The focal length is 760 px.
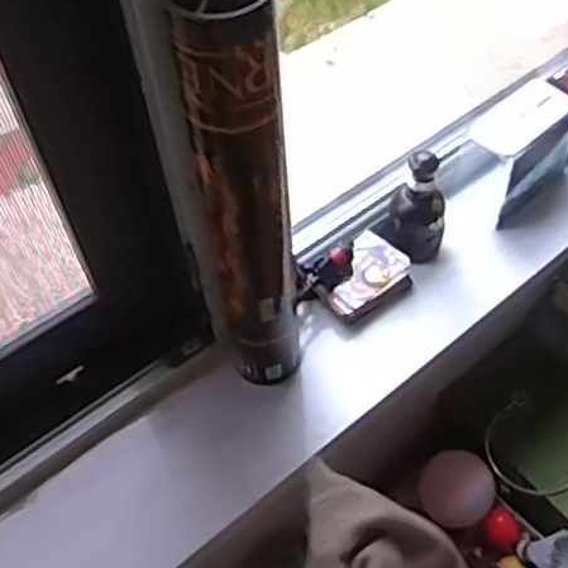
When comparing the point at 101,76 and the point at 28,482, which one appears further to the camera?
the point at 28,482

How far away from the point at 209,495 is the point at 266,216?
0.907 feet

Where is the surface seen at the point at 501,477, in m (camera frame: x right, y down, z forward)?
(0.272, 0.243, 0.918)

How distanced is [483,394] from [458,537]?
7.62 inches

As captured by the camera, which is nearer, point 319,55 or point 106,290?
point 106,290

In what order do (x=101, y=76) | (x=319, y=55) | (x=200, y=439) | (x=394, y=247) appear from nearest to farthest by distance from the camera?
1. (x=101, y=76)
2. (x=200, y=439)
3. (x=394, y=247)
4. (x=319, y=55)

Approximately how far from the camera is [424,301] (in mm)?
803

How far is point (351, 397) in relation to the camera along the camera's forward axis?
72.1 cm

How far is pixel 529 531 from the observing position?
91.9 centimetres

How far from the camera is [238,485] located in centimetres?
69.3

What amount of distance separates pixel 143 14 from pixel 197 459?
40.3 cm

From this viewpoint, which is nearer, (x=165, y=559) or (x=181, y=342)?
(x=165, y=559)

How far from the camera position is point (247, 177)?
1.777 feet

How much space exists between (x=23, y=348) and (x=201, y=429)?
176mm

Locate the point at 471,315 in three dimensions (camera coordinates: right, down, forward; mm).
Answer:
(195, 33, 776)

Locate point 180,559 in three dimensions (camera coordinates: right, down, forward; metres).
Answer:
(-0.090, 0.241, 0.663)

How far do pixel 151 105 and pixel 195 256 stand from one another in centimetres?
15.7

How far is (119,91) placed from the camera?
55.1 centimetres

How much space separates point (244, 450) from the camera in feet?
2.334

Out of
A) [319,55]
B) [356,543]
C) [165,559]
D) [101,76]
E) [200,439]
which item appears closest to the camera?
[356,543]

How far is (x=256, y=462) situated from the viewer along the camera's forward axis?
2.304ft

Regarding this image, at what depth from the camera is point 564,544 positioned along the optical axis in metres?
0.877

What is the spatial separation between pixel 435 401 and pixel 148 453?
1.415ft
